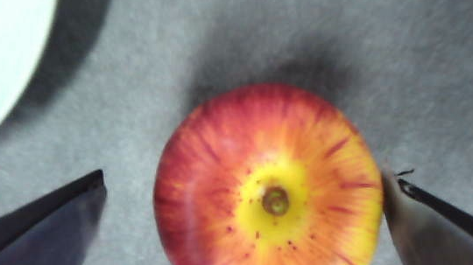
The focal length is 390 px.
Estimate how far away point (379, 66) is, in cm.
16.6
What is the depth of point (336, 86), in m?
0.168
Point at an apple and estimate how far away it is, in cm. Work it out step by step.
Pixel: (271, 198)
Edges: (155, 183), (381, 210)
Size in pixels = sqrt((381 - 155)**2 + (210 - 183)**2) = 228 px
Physical size ~ 6.4 cm
Distance = focal length * physical size / size in pixels = 390 * 6.4 / 228 = 10.9 cm
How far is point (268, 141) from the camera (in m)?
0.107
